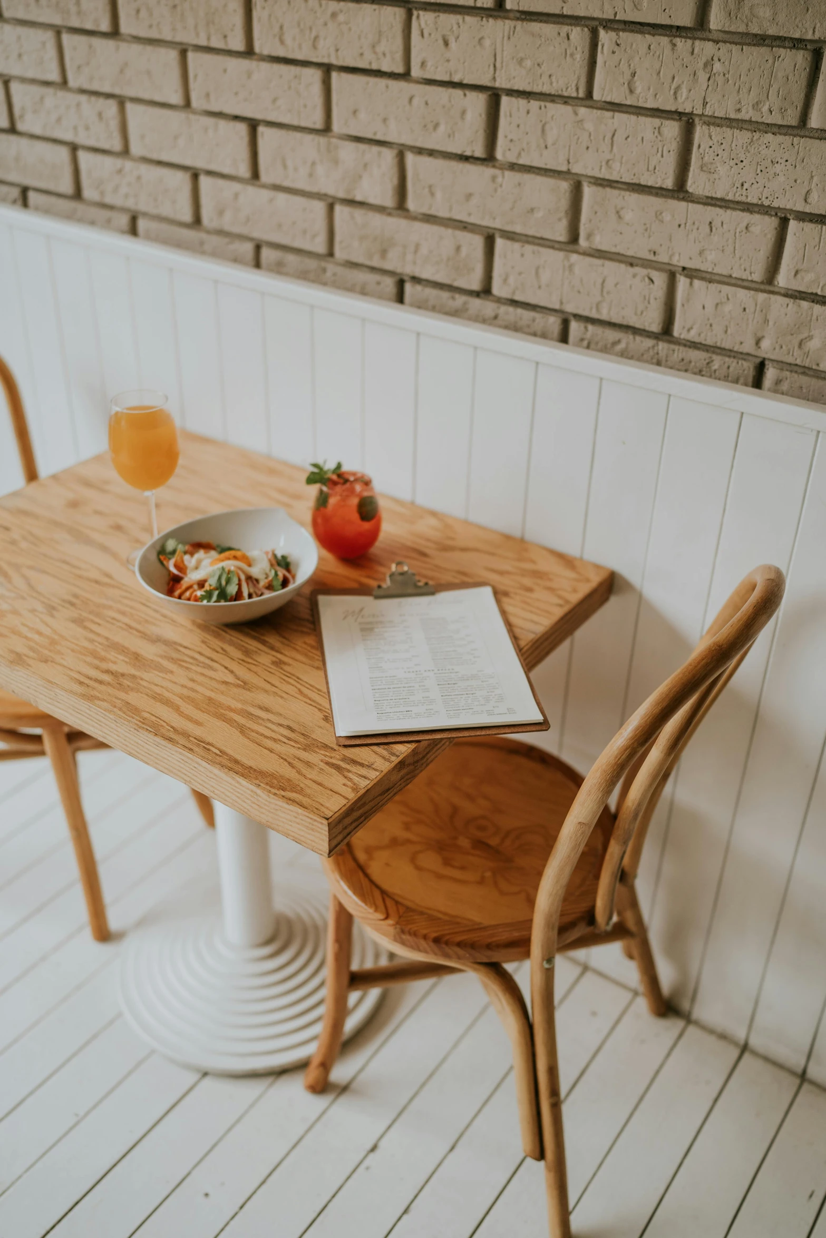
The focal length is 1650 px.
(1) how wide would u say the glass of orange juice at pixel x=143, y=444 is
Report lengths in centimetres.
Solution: 7.7
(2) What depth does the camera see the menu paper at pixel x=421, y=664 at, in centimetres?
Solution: 172.1
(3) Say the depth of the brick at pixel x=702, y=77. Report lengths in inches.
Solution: 66.8
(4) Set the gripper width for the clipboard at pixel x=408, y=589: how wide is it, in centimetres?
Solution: 24.6
